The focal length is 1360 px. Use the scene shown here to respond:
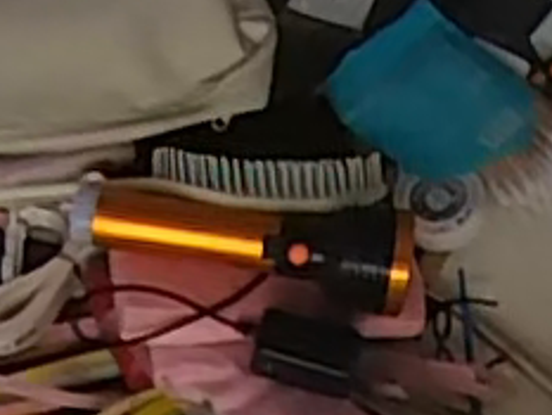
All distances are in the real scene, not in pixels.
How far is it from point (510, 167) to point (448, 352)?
10.3 cm

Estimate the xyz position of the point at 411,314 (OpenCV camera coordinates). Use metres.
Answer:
(0.068, 0.053, 0.680)

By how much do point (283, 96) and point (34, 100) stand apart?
12.6 cm

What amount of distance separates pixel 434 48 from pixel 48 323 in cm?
26.4

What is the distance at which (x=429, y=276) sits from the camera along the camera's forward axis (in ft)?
2.367

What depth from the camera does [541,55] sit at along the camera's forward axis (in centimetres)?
78.9

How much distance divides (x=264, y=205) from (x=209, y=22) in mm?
100

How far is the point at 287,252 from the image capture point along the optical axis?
641mm

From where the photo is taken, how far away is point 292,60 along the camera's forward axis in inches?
28.93

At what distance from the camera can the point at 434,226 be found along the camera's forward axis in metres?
0.709

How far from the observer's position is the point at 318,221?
66.1 cm

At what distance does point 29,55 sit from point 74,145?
5.0 cm

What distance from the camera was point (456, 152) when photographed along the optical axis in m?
0.736

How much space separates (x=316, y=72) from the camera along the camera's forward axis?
2.404ft

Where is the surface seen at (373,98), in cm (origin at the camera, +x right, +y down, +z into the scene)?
(5.3, -6.0, 74.0)

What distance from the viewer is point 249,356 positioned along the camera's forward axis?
643mm

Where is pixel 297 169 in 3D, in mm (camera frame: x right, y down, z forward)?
(11, -19, 673)

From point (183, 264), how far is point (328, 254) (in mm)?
70
